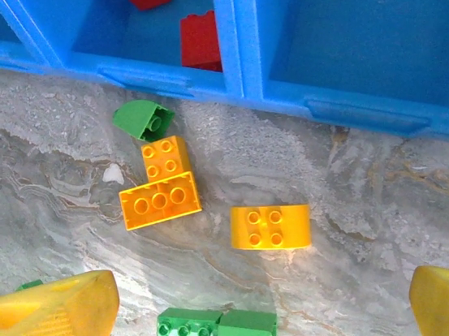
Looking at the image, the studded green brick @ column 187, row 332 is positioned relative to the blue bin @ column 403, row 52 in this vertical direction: down.
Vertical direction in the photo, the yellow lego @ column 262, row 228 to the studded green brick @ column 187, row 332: down.
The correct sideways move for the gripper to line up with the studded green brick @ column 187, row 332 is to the left.
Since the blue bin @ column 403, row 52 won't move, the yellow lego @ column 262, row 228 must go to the right in the image to meet it.
